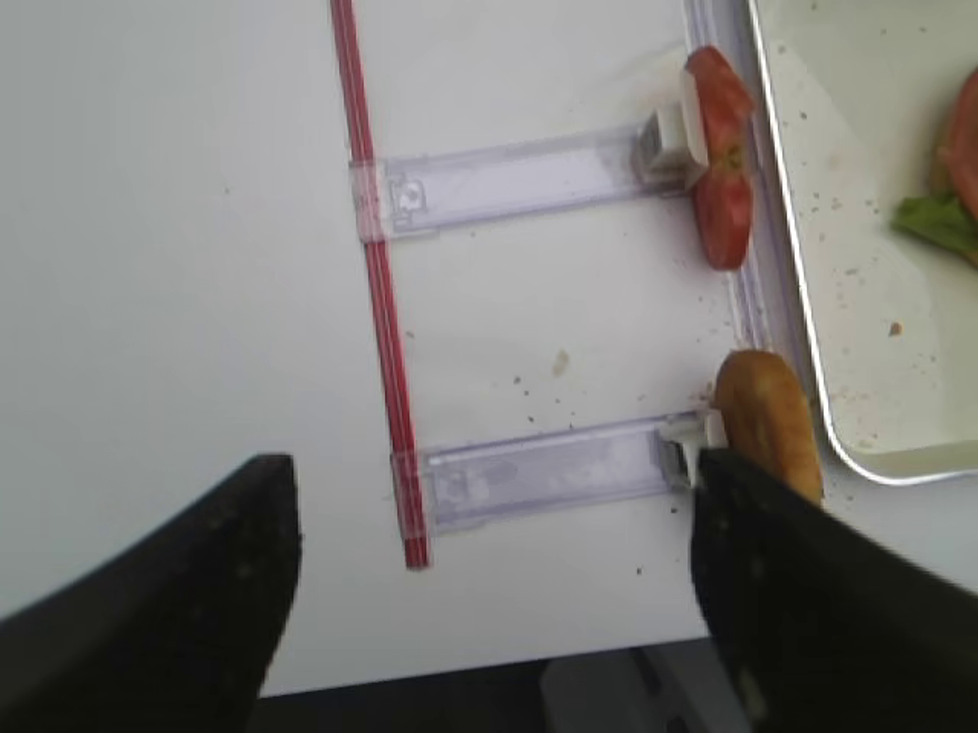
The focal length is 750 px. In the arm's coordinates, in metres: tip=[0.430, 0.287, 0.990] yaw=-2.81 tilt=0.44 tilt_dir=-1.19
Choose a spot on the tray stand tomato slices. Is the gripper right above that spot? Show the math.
Tray stand tomato slices: at (723, 176)
Going straight down, the gripper lands at: (499, 423)
Offset right in the image ≈ 0.091 m
Offset up in the image ≈ 0.101 m
Image right, in the arm's axes = (cos(yaw), sin(yaw)) = (cos(-2.81), sin(-2.81)) = (-0.946, -0.326)
Image up, in the arm's axes = (-sin(yaw), cos(yaw)) = (0.326, -0.946)
Move = offset right · image right + offset up · image up = 0.091 · (-0.946, -0.326) + 0.101 · (0.326, -0.946) = (-0.053, -0.125) m
Target = tip + move = (0.430, 0.287) + (-0.053, -0.125) = (0.377, 0.162) m
Distance to move = √((-0.053)² + (-0.125)²) = 0.136 m
Lined up (within 0.02 m)? 0.136 ≥ 0.02, so no
